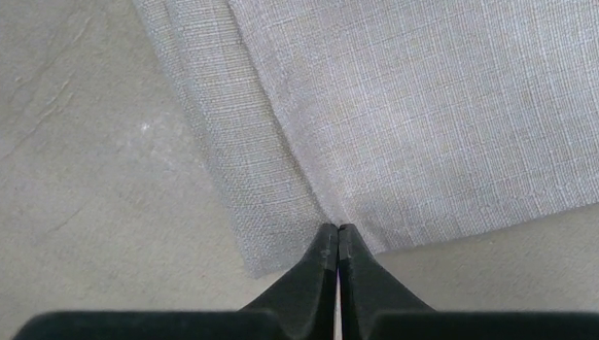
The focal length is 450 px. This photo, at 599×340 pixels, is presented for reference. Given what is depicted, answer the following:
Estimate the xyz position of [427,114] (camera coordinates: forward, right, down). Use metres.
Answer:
(0.149, 0.044, -0.019)

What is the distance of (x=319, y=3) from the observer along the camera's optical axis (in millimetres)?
148

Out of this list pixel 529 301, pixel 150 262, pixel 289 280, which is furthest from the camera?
pixel 150 262

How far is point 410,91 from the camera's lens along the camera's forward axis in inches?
5.85

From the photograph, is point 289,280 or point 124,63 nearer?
point 289,280

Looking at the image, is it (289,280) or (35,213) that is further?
(35,213)

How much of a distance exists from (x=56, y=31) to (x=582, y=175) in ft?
0.624

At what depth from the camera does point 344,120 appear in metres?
0.154

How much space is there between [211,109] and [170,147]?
0.075ft

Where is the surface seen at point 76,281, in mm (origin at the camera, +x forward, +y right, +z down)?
(190, -91, 46)

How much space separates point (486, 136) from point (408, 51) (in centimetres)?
3.9

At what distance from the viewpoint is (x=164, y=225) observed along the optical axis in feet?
0.582

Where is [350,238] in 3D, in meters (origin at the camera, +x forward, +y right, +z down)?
(0.124, 0.014, 0.019)

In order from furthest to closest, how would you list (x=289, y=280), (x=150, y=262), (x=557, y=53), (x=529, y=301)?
(x=150, y=262) > (x=529, y=301) > (x=557, y=53) > (x=289, y=280)

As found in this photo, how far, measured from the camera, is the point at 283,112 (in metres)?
0.157

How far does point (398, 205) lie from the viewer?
0.514 ft

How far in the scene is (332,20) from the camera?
0.148m

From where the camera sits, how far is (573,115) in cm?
14.1

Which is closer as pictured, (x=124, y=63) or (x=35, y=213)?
(x=124, y=63)

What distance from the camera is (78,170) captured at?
0.583 feet

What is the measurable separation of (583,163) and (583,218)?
2.2 centimetres

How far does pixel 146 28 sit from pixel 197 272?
0.092 metres

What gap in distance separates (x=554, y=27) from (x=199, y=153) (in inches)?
5.04
